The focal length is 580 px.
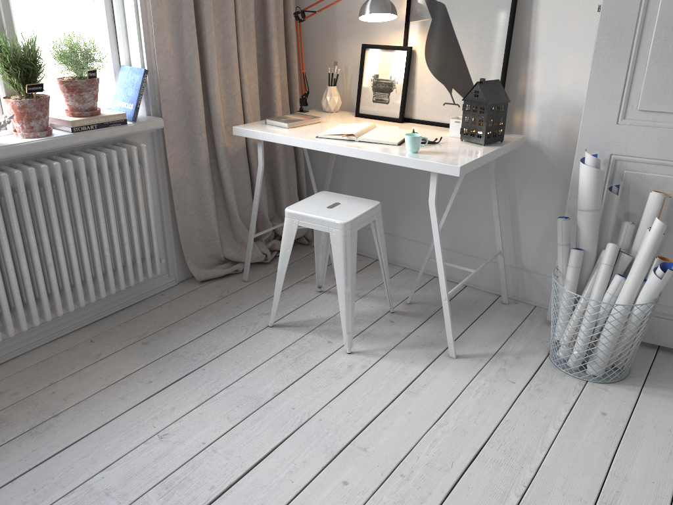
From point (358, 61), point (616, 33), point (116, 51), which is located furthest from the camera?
point (358, 61)

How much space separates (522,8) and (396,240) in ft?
4.10

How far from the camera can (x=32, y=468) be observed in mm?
1742

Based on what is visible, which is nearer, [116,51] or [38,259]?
[38,259]

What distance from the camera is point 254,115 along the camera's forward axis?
9.38ft

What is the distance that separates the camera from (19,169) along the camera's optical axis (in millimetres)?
2078

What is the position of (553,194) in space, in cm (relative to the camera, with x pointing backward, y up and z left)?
(-251, 24, -94)

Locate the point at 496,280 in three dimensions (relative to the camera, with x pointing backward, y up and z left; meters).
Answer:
(-2.80, -0.14, -0.77)

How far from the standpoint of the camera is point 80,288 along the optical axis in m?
2.33

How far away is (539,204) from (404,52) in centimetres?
90

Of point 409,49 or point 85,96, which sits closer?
point 85,96

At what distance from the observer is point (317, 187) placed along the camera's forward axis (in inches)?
129

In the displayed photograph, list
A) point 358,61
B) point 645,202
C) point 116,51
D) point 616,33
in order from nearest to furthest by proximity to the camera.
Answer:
point 616,33 < point 645,202 < point 116,51 < point 358,61

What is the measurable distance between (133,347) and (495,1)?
2.02 metres

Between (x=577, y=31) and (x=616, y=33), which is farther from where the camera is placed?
(x=577, y=31)

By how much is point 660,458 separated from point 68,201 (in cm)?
224

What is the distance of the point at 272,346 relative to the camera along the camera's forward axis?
7.75 feet

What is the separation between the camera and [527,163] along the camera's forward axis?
2.54 metres

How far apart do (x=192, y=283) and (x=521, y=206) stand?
5.27ft

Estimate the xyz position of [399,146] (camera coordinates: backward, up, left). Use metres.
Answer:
(-2.26, 0.40, -0.24)

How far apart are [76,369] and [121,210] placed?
0.65 meters

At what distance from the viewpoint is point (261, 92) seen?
2942 millimetres

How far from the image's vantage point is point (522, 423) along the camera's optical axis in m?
1.95
